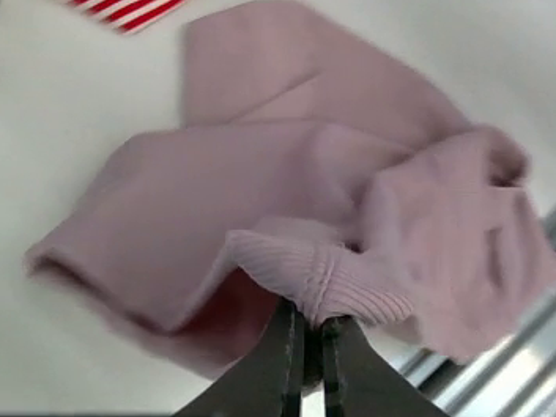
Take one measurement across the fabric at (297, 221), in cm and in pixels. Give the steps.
True span ≈ 24.7 cm
Endpoints: (168, 132), (483, 350)
Apparent span = √((483 - 168)² + (350 - 132)²) = 383 px
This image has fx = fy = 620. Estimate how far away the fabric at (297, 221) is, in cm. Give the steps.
Distance = focal length × true span / apparent span = 620 × 24.7 / 383 = 40.0 cm
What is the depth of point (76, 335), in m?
0.362
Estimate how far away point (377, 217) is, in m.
0.372
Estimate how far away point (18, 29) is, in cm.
38.8
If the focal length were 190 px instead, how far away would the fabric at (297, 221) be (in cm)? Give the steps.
Distance = focal length × true span / apparent span = 190 × 24.7 / 383 = 12.3 cm
